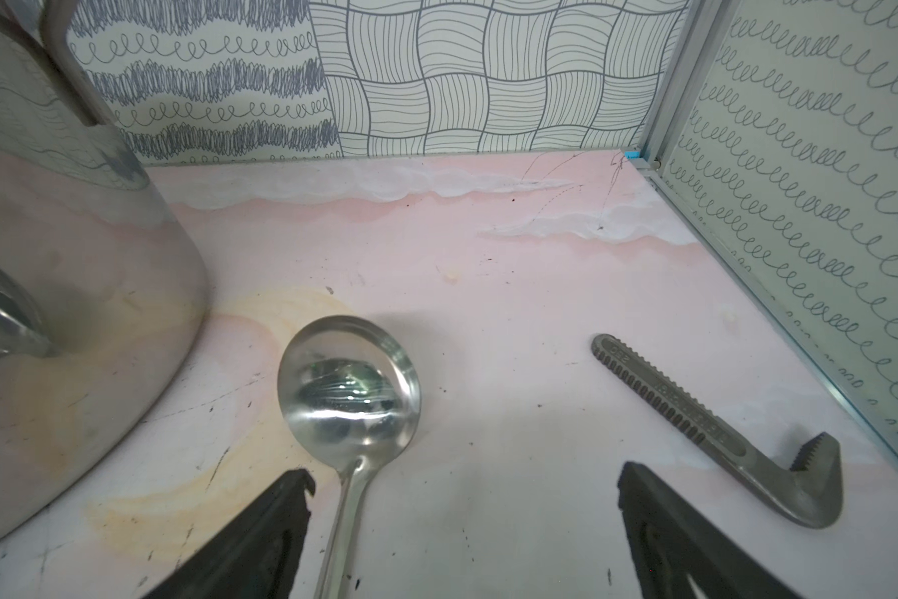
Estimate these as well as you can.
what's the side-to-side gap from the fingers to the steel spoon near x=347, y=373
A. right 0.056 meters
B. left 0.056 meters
B. left 0.056 meters
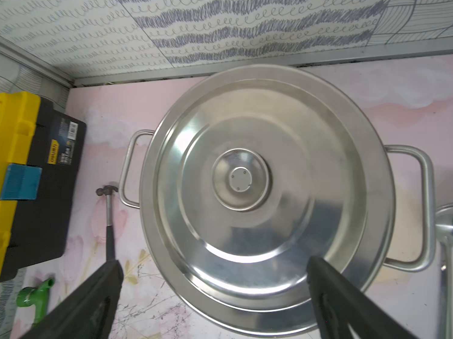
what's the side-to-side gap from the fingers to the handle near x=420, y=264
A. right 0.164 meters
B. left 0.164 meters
A. right 0.164 meters
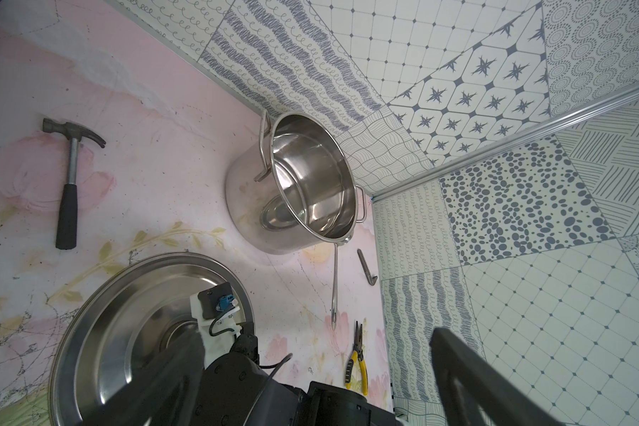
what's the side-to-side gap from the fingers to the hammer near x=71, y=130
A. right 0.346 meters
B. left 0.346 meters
B. left 0.346 meters
